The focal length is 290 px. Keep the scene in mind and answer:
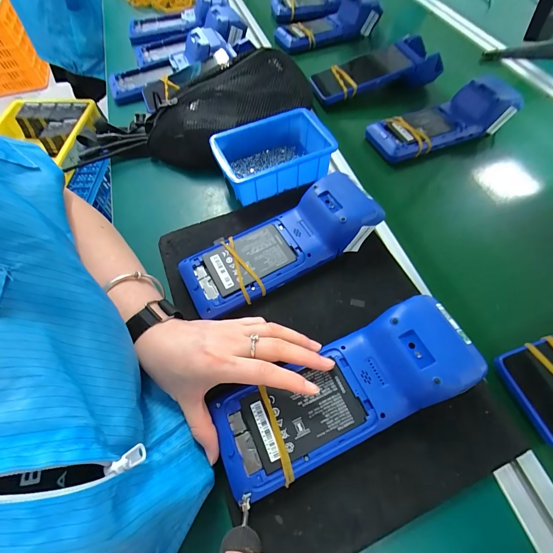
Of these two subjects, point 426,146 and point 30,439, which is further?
point 426,146

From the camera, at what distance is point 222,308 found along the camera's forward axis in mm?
297

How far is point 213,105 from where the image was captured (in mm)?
394

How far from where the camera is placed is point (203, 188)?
0.412 metres

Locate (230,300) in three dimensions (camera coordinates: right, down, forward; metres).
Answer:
(-0.048, 0.024, 0.298)

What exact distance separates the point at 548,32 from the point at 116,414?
0.761m

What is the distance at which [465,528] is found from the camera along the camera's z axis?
0.226m

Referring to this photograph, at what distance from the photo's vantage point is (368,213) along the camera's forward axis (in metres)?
0.307

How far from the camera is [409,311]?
0.822 ft

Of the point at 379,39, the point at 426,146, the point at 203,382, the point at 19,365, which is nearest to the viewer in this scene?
the point at 19,365

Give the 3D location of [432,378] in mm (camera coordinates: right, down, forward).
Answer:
(121, 79, 224)

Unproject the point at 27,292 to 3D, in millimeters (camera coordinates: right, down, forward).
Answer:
(-147, 10, 171)

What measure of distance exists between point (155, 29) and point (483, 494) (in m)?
0.869

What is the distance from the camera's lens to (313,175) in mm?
389

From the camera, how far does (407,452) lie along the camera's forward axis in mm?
243

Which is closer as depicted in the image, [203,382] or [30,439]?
[30,439]

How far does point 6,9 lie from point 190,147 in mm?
1754

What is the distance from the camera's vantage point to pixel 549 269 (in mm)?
888

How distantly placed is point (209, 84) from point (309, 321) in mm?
347

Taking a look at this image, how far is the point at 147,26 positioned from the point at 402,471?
843 mm

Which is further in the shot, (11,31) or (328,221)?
(11,31)

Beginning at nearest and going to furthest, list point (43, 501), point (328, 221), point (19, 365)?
point (43, 501) → point (19, 365) → point (328, 221)

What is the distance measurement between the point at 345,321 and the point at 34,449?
25.0 centimetres
